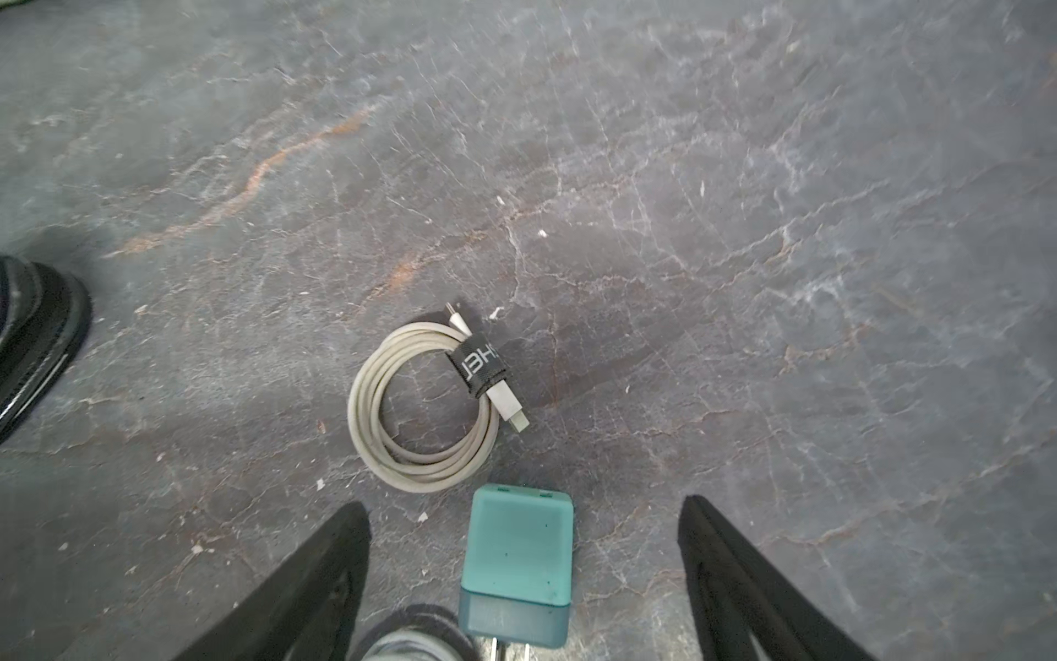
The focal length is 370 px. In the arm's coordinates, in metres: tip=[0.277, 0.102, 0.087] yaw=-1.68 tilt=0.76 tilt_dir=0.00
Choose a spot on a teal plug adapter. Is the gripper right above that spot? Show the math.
Teal plug adapter: at (517, 563)
Going straight down, the gripper lands at: (535, 499)
Error right in the image ≈ -0.007 m
Error up in the image ≈ -0.021 m
Image right, in the arm's axes = (cos(yaw), sin(yaw)) = (cos(-1.68), sin(-1.68)) = (-0.109, -0.994)
Image up, in the arm's axes = (-sin(yaw), cos(yaw)) = (0.994, -0.109)
Move = error right * image right + error up * image up = -0.007 * (-0.109, -0.994) + (-0.021) * (0.994, -0.109) = (-0.020, 0.009) m
Target = tip + move = (0.277, 0.102) + (-0.020, 0.009) = (0.257, 0.111) m
Distance to move = sqrt((-0.020)^2 + 0.009^2) = 0.022 m
Lined up (within 0.02 m)? 0.022 >= 0.02, so no
